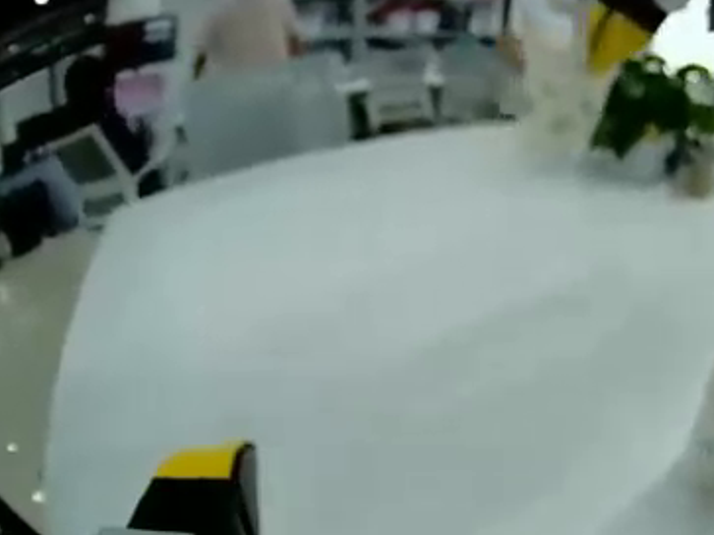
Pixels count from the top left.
Which has the lower depth value, the point at (x=709, y=166) or the point at (x=616, y=252)?
a. the point at (x=709, y=166)
b. the point at (x=616, y=252)
b. the point at (x=616, y=252)

What distance is the point at (x=541, y=473) from the camera at?
a. 5.5 inches
b. 9.6 inches
b. 9.6 inches

What's the camera's distance to the point at (x=585, y=390)?
a. 11.7 inches
b. 7.4 inches
a. 11.7 inches

How far into the scene is the point at (x=711, y=524), counting from the camera?
a. 11.6 inches
b. 21.2 inches
c. 6.3 inches
c. 6.3 inches

How far into the scene is the point at (x=453, y=516), counting from the camera?
a. 9.1 inches
b. 2.1 inches
c. 3.4 inches
d. 5.6 inches
a. 9.1 inches

The point at (x=166, y=81) closer than 200 inches to the lens?
a. No
b. Yes
b. Yes

The point at (x=616, y=252) and the point at (x=585, y=390): distance?
a. 5.8 inches
b. 10.7 inches
b. 10.7 inches

